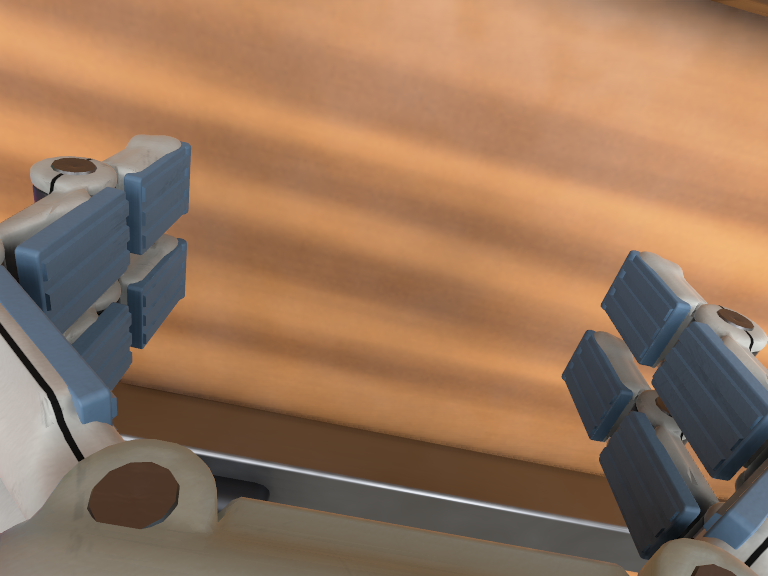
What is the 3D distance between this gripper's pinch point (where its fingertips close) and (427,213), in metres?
0.07

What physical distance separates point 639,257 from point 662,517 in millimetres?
65

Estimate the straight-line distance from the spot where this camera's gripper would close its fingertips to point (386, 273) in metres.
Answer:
0.08

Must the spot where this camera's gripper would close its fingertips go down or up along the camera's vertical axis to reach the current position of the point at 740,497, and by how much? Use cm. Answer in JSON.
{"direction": "down", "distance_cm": 3.3}

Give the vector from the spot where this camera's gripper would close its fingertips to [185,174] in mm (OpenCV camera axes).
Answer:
(-55, -25, -17)

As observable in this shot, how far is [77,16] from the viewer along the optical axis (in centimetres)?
17.9

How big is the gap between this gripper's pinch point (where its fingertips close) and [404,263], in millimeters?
78

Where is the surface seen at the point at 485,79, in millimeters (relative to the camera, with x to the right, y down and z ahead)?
(37, -75, 185)

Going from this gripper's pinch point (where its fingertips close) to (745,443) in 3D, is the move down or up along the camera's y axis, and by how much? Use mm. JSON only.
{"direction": "down", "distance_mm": 33}

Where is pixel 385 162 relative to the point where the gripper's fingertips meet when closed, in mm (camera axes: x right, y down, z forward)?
(-4, -45, 54)

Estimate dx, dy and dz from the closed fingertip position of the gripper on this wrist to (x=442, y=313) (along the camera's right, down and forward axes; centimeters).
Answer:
(2.3, 1.6, 9.0)

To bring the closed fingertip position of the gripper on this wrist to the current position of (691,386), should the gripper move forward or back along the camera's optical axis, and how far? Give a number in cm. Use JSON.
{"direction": "back", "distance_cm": 4.0}

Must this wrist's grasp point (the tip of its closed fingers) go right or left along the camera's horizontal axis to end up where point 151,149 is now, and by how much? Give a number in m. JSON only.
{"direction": "left", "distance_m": 0.058}

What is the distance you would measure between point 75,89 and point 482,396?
22.3 cm

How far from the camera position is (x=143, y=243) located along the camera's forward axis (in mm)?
116

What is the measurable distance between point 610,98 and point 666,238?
67mm

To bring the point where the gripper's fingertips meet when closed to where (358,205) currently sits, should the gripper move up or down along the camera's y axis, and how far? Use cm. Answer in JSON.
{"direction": "up", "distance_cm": 3.0}

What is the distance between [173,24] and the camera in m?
0.18

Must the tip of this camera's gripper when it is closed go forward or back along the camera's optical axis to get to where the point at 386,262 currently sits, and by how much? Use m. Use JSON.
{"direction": "forward", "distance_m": 0.077}

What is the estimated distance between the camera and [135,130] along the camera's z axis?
0.20m
